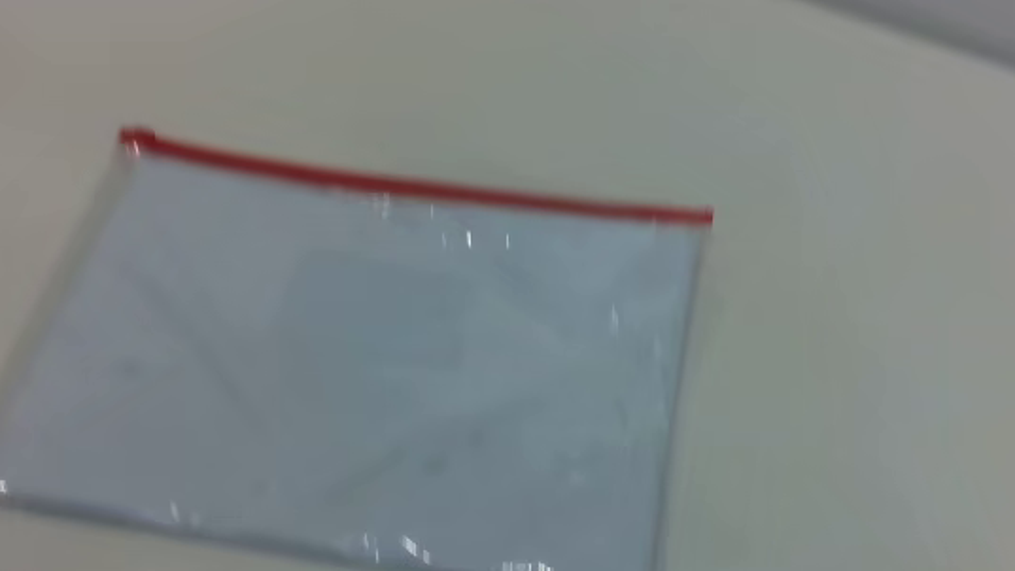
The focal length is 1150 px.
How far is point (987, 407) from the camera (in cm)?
58.0
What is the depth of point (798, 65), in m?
0.704
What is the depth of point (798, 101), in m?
0.687
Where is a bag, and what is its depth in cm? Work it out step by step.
Position in the image: (377, 379)
Edge pixels: (41, 313), (674, 413)
Apparent size = sqrt((674 - 41)**2 + (413 - 313)**2) = 641 px
Physical size ~ 31.4 cm
Depth = focal length * physical size / apparent size = 1150 * 31.4 / 641 = 56.3 cm
